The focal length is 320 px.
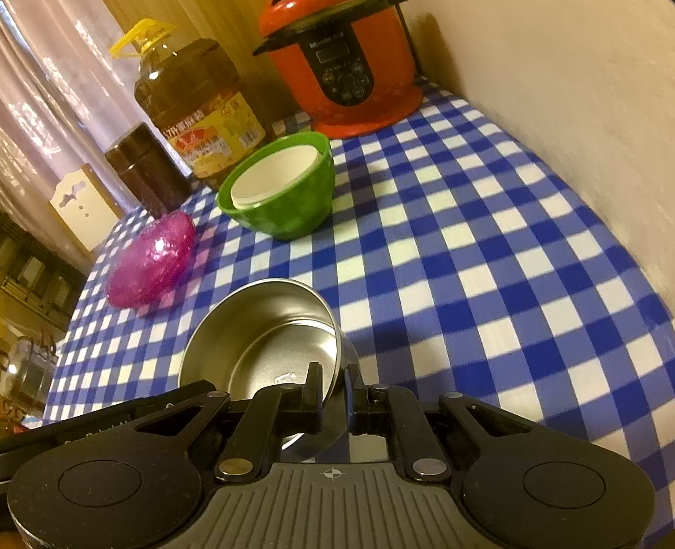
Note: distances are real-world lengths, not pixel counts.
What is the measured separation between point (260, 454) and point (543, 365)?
211 mm

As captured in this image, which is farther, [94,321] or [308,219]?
[94,321]

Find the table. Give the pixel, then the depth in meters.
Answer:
[487,261], 0.266 meters

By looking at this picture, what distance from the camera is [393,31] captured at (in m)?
0.382

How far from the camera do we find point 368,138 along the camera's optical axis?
0.477 m

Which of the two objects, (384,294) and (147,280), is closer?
(384,294)

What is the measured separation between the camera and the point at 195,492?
4.5 cm

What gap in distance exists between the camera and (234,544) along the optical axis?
3.5 centimetres

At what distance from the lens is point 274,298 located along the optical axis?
19.7 centimetres

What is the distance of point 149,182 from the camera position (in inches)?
22.45

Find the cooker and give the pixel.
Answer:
(342, 62)

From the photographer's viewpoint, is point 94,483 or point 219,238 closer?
point 94,483

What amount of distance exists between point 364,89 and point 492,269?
0.318m

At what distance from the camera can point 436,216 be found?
1.061 feet

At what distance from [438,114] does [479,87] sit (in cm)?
8.1

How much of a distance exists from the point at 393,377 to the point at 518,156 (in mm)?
291

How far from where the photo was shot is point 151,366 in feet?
1.162

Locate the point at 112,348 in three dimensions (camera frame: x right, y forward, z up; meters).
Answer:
(-0.345, 0.412, -0.109)

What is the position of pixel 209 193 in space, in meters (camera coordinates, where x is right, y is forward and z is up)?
(-0.247, 0.594, 0.159)
